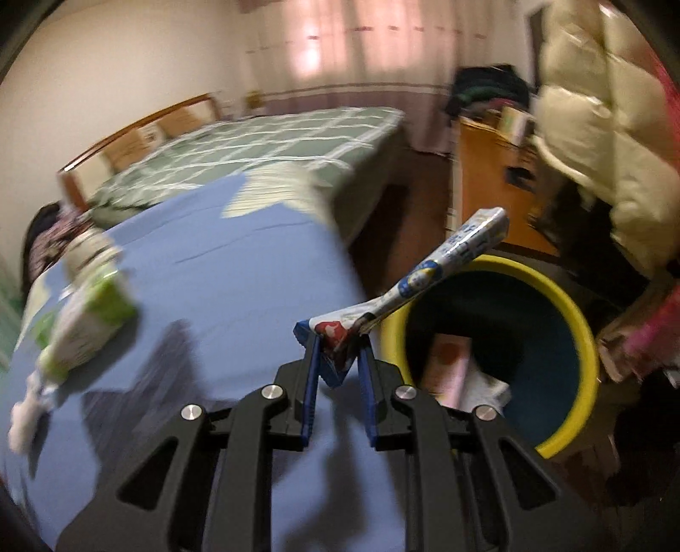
how far is the point at (x=424, y=223) from the point at (x=198, y=178) in real life
(Unit: mm)
Answer: 1437
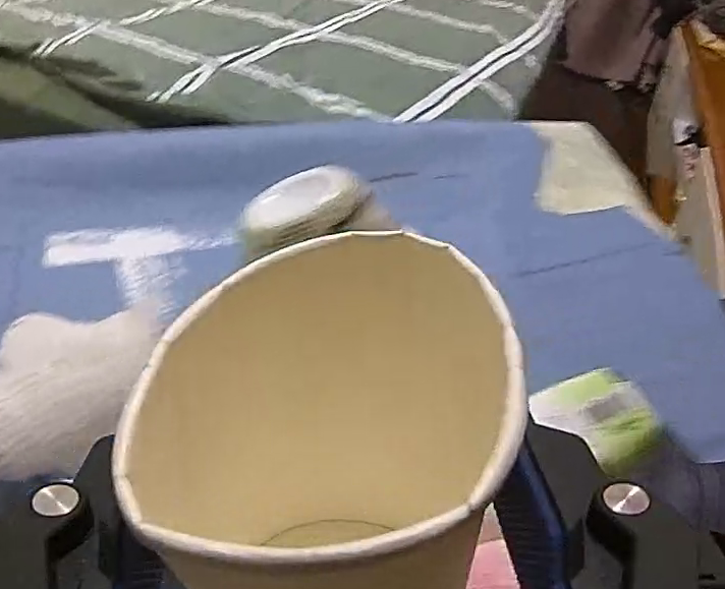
how far is the point at (x=410, y=327) from the point at (x=442, y=351) in real life
(Unit: mm)
Answer: 8
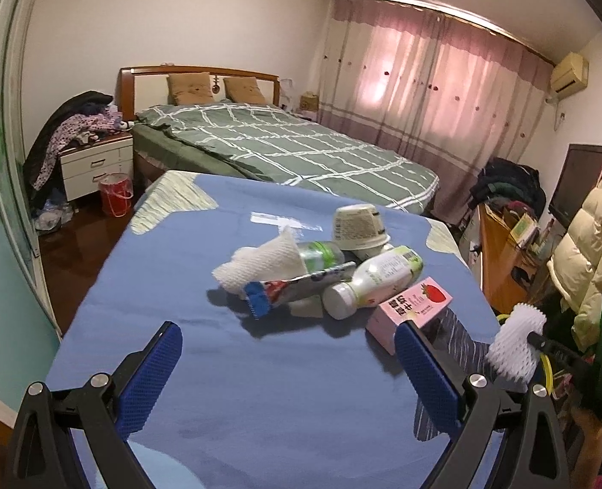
how far is the point at (x=282, y=156) from the point at (x=280, y=474) in real life
(Unit: mm)
Answer: 1377
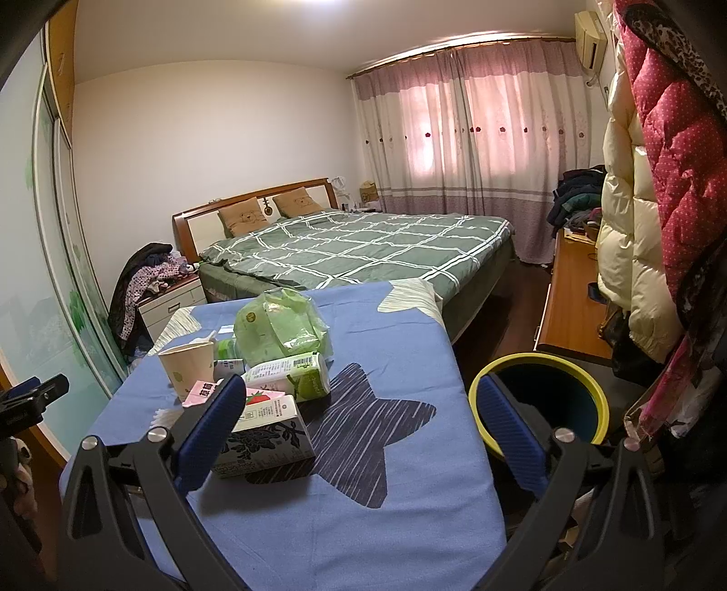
how far is the point at (x=258, y=161) from the point at (x=478, y=205) in real life
(Unit: mm)
Answer: 2446
